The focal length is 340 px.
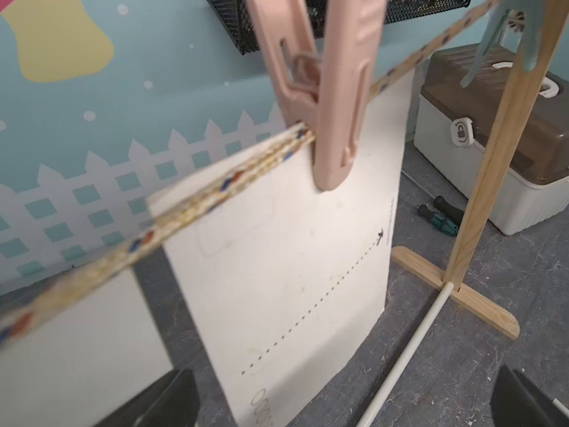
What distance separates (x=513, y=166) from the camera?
0.516 m

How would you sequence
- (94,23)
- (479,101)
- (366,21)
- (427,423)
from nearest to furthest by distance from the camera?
1. (366,21)
2. (427,423)
3. (94,23)
4. (479,101)

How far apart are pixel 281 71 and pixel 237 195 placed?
0.029 metres

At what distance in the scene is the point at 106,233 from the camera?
65.4 centimetres

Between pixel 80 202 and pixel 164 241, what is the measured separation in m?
0.601

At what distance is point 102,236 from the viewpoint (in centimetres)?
65.4

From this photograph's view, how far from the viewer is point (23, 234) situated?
593 mm

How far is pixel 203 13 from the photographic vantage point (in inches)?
19.80

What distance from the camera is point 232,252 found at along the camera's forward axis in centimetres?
9.3

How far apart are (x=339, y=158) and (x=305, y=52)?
2.7cm

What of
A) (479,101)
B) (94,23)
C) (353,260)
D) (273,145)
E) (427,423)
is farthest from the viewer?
(479,101)

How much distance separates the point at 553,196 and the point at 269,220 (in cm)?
64.1

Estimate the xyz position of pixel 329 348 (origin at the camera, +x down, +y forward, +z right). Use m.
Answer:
(0.063, 0.174, 0.024)

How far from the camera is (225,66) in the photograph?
56.1 cm

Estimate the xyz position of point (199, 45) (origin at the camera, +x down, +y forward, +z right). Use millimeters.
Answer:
(-236, 526, -122)

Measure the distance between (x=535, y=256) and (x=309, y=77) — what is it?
65.3 centimetres

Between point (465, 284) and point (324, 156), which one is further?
point (465, 284)

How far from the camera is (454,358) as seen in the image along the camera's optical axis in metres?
0.453

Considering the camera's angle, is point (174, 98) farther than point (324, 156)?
Yes

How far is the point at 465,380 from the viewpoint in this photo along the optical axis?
433 mm

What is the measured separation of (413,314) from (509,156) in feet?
0.908

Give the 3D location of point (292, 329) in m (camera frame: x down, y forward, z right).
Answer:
(0.043, 0.140, 0.004)

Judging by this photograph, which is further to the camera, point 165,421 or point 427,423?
point 427,423
